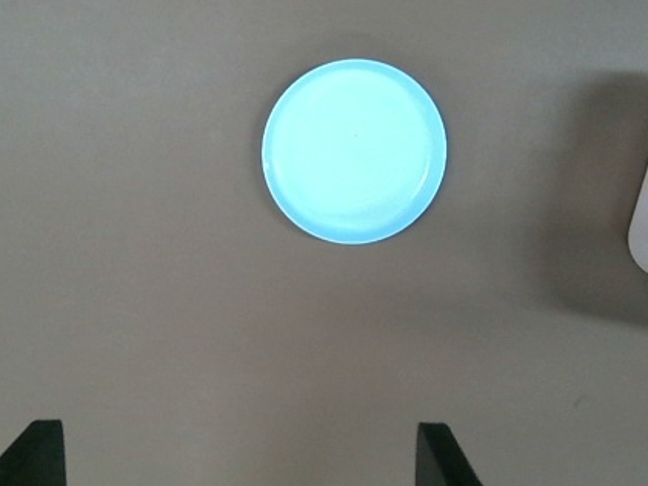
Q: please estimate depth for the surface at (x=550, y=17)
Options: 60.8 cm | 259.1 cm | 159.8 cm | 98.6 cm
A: 60.8 cm
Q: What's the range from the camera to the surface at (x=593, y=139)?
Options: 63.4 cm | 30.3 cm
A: 63.4 cm
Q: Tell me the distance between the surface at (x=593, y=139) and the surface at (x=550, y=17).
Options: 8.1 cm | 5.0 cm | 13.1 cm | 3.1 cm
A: 13.1 cm
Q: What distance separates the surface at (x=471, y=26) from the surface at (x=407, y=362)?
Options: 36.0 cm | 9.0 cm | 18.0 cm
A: 36.0 cm
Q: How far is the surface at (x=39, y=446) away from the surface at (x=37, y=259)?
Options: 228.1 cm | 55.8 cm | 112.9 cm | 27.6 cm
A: 55.8 cm
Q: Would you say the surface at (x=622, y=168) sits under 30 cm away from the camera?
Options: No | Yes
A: No
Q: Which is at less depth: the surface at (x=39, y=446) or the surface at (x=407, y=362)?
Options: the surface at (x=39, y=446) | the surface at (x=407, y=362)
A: the surface at (x=39, y=446)
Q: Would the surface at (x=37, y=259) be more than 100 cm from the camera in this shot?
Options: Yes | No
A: No
